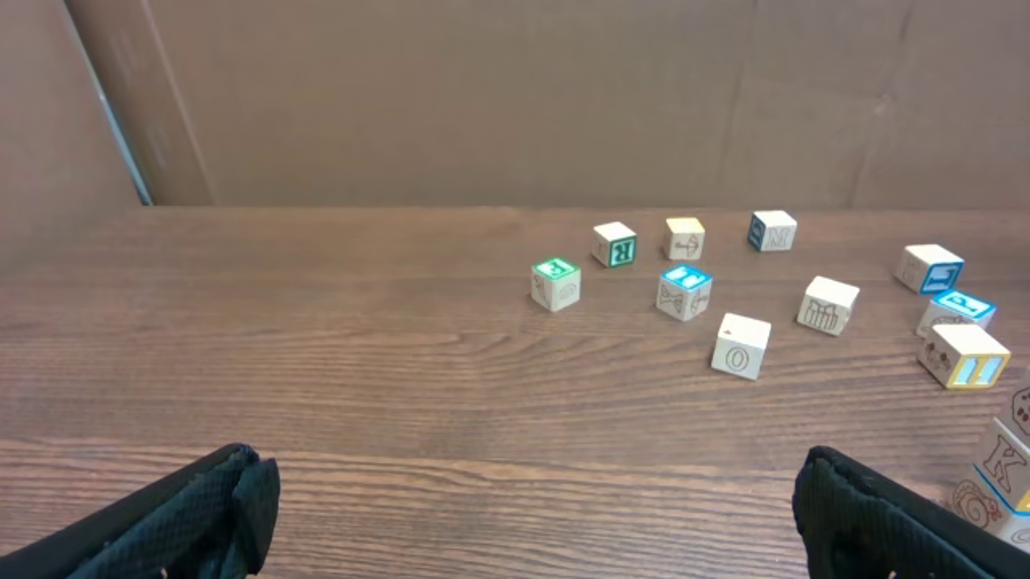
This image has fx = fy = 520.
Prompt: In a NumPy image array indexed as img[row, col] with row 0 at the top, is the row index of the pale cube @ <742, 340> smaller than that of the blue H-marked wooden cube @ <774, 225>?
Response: no

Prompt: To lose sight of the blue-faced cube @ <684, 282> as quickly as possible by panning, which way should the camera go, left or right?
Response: left

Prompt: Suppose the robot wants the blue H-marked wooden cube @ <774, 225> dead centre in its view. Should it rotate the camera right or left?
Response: right

